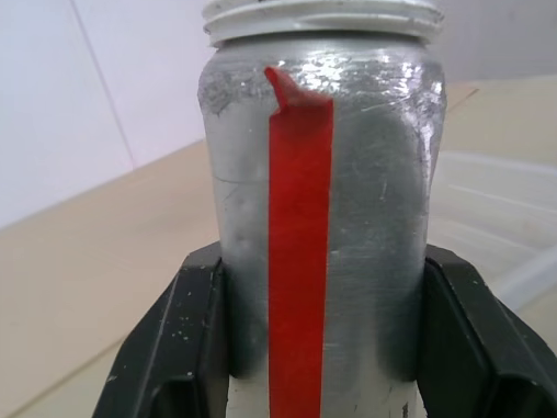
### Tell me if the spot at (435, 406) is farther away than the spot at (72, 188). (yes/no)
No

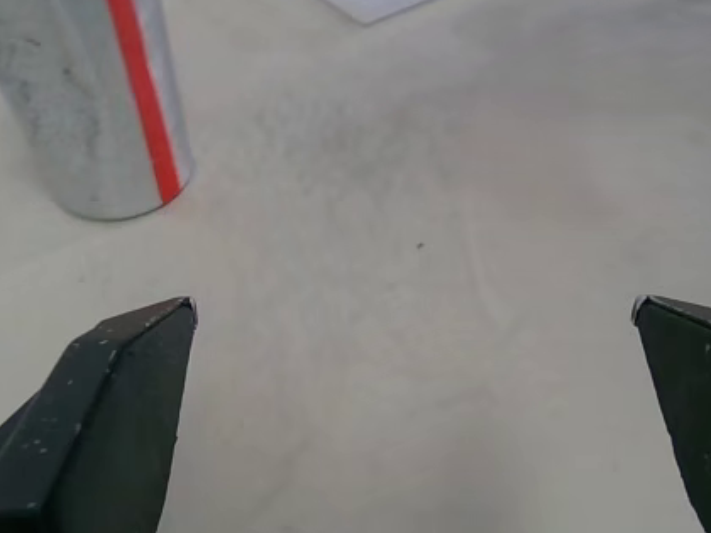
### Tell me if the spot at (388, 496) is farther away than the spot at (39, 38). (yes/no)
No

